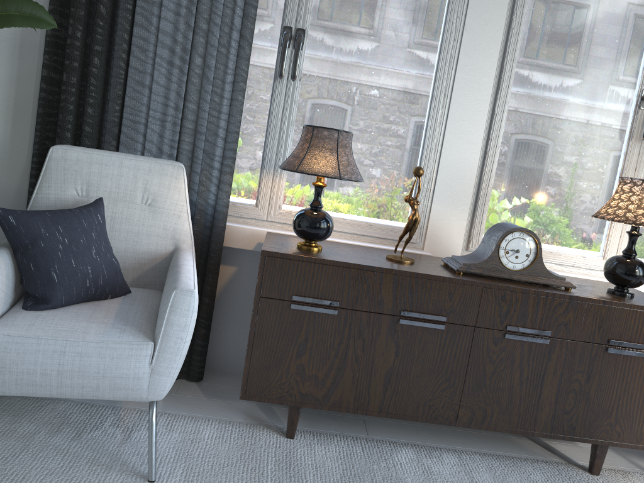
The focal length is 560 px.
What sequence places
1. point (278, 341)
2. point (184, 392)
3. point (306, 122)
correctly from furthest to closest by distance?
point (306, 122) → point (184, 392) → point (278, 341)

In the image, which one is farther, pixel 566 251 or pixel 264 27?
pixel 566 251

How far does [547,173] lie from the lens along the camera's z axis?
2.23 m

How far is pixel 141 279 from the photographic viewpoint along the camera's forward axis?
188 centimetres

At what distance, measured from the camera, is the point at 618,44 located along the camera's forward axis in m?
2.18

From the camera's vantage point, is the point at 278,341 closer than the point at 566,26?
Yes

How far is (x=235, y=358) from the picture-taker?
2237mm

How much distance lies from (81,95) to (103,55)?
16 cm

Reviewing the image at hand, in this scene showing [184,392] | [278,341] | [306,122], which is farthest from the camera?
[306,122]

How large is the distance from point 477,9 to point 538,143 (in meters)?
0.57

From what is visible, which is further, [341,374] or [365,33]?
[365,33]

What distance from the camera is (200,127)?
6.58 feet

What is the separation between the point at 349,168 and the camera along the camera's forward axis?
1.73 metres

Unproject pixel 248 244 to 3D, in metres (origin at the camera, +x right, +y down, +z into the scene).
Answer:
(-0.28, 0.10, 2.11)

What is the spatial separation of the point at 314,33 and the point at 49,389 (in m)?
1.49

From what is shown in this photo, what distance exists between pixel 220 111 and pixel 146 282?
2.15 feet

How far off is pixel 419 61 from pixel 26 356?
1.65 metres

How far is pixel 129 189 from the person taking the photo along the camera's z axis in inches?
72.6

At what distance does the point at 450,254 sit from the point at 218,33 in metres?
1.22

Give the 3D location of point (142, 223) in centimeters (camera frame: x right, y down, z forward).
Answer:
(-60, 1, 186)

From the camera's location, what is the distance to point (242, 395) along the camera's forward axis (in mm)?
1745

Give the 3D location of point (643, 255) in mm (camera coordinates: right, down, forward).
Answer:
(1323, 148, 2296)

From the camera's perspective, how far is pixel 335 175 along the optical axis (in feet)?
5.52
